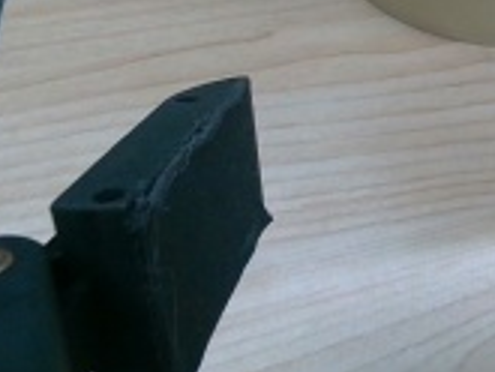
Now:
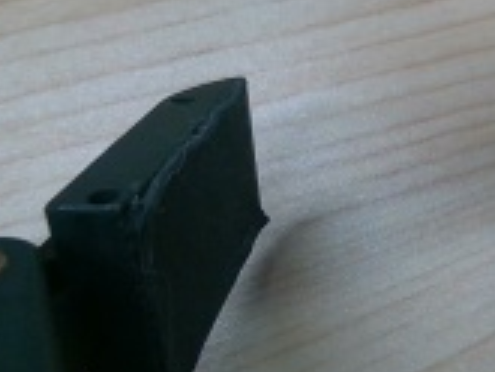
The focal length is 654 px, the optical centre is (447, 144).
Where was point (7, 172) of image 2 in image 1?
hidden
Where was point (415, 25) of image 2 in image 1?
[423, 123]
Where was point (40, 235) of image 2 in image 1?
hidden
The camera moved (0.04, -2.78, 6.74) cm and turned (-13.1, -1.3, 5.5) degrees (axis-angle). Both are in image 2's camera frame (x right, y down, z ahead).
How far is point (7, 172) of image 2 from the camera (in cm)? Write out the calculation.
Match in image 1: hidden, so can't triangulate
Depth ≈ 11.3 cm
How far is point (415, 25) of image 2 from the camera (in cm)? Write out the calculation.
Match in image 1: (423, 123)
Lens distortion: small
With the camera's turn undone = (423, 123) rotated by (13.1, 1.3, -5.5) degrees = (428, -28)
Disparity in y = -28 - 25 = -53 px
Pixels from centre = -28 - 144 = -172 px
Depth = (focal length * move down - pixels from centre * move ahead) / disparity = (654 * (-2.78) - (-172) * 6.74) / (-53) = (-1818.12 - (-1159.28)) / (-53) = -658.84 / (-53) = 12.4 cm
